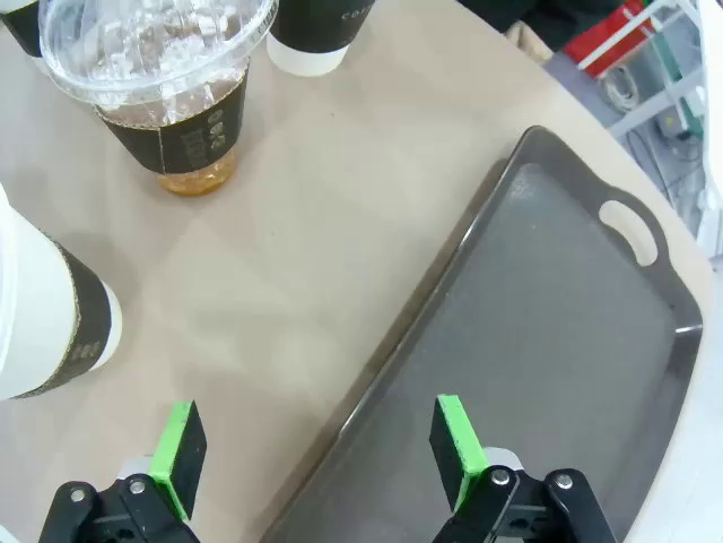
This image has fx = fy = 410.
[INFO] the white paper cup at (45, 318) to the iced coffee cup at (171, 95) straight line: 8.6 cm
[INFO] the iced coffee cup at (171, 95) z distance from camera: 11.3 cm
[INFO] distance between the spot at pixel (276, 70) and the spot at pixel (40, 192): 19.2 cm
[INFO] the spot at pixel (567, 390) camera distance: 29.0 cm
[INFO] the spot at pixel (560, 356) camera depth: 29.2 cm
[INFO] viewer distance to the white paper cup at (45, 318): 11.0 cm
